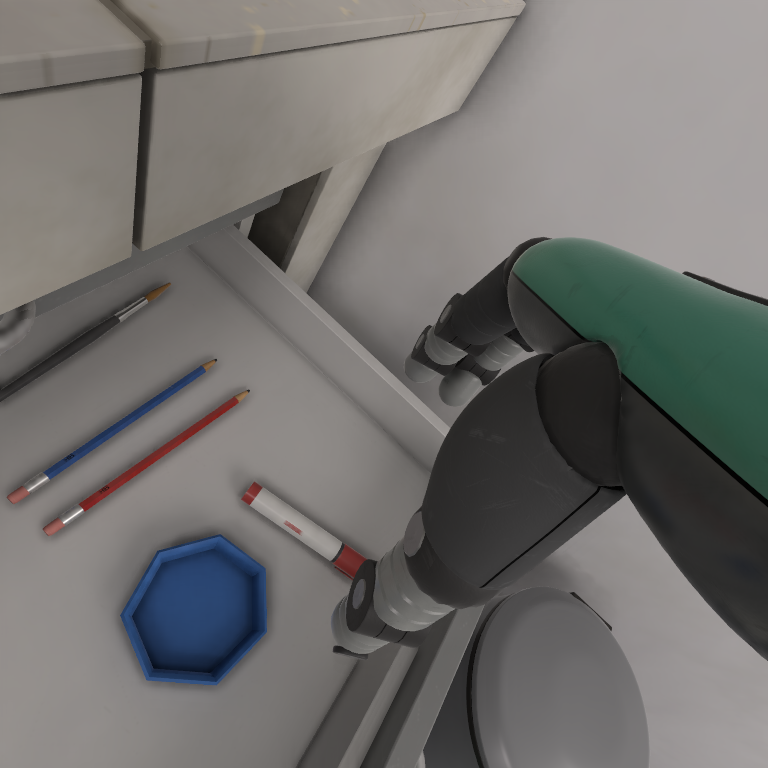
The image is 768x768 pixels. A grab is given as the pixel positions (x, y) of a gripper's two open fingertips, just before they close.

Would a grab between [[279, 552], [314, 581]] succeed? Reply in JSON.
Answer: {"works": false, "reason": "misses"}

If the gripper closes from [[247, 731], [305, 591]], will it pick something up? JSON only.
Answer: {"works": false, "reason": "misses"}

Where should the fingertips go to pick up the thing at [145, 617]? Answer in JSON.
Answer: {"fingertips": [[188, 698], [265, 565]]}

